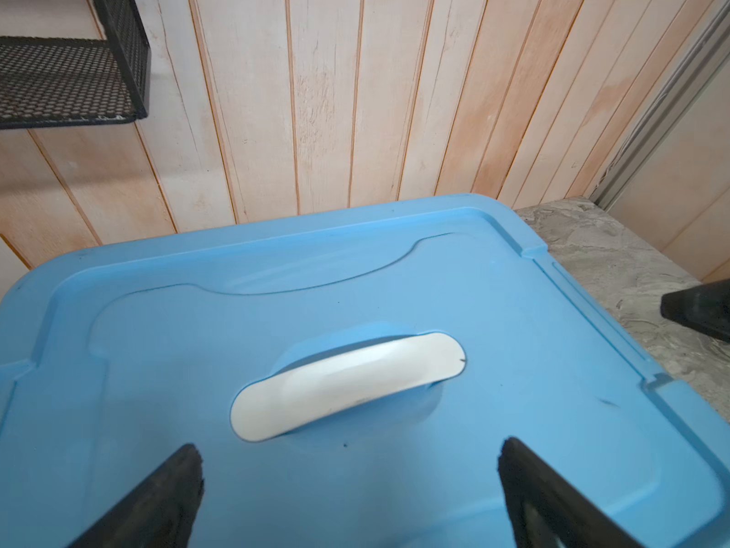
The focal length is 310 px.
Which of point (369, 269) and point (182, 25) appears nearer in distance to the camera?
point (369, 269)

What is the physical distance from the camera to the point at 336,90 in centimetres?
32.0

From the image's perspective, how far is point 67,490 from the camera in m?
0.104

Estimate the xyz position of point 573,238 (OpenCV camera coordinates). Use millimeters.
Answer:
(358, -57, 552)

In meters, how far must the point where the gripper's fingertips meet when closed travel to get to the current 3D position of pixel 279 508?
0.041

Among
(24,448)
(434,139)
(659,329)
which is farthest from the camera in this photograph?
(659,329)

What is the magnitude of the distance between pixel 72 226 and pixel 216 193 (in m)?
0.137

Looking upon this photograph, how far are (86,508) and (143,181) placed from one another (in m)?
0.277

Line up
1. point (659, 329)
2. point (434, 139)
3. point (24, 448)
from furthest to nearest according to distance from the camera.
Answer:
1. point (659, 329)
2. point (434, 139)
3. point (24, 448)

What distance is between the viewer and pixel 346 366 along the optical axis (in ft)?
0.476

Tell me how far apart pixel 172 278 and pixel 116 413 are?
71 mm

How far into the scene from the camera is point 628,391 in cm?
16.0

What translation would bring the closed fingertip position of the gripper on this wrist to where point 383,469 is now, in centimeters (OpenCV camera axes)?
(1.3, 2.0, 3.0)

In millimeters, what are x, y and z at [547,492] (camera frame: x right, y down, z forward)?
(43, 48, 73)

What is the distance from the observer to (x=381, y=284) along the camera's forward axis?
0.607 feet

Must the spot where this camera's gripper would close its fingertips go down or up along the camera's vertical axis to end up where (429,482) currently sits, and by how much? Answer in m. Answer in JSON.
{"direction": "down", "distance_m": 0.024}

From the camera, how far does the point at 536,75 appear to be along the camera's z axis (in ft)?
1.370

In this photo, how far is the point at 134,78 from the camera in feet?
0.420

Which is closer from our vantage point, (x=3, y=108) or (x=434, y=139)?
(x=3, y=108)

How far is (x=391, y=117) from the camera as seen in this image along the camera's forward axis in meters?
0.366

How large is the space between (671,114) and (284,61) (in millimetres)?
638

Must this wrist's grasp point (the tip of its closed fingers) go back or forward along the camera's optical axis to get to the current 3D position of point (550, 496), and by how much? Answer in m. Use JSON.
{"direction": "back", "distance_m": 0.021}

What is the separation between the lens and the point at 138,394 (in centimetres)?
12.9

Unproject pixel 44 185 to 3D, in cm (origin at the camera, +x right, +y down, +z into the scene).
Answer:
(-28.5, -7.4, 25.8)

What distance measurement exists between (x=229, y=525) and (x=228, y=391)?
4.7cm

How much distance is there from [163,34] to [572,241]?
0.610m
